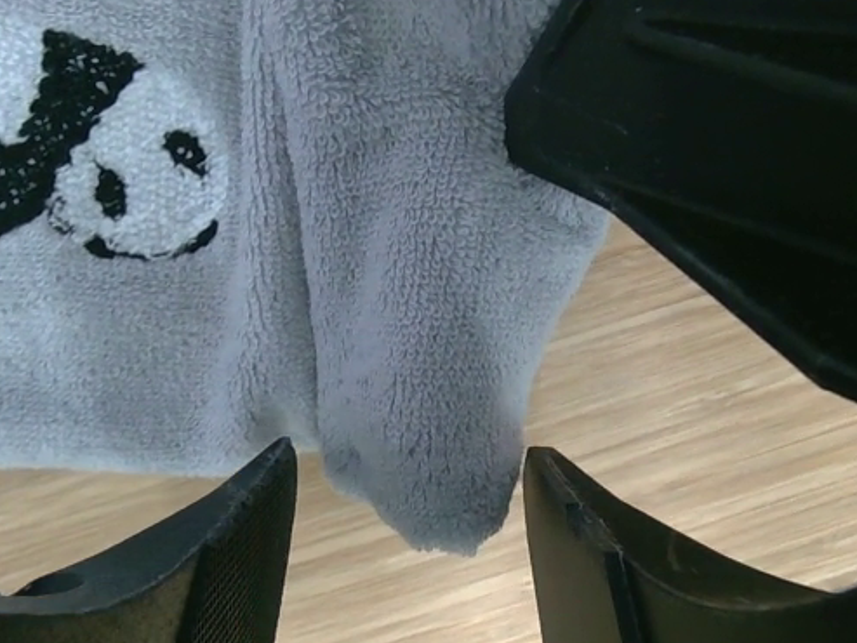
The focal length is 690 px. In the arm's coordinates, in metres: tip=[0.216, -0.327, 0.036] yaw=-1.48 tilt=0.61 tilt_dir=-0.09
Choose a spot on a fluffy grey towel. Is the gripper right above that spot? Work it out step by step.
Fluffy grey towel: at (204, 211)
Going straight down, the gripper lands at: (415, 464)
Error right in the image: about -0.041 m
Error up in the image: about 0.054 m
Image right, in the arm's axes = (cos(yaw), sin(yaw)) = (cos(-1.48), sin(-1.48)) = (0.091, -0.996)
Image up, in the arm's axes = (-sin(yaw), cos(yaw)) = (0.996, 0.091)
Move = error right * image right + error up * image up = -0.041 * (0.091, -0.996) + 0.054 * (0.996, 0.091) = (0.050, 0.046) m
Target = tip + move = (0.216, -0.327) + (0.050, 0.046) = (0.266, -0.281) m
Distance to move = sqrt(0.050^2 + 0.046^2) = 0.068 m
Lined up (within 0.02 m)? 0.068 >= 0.02, so no
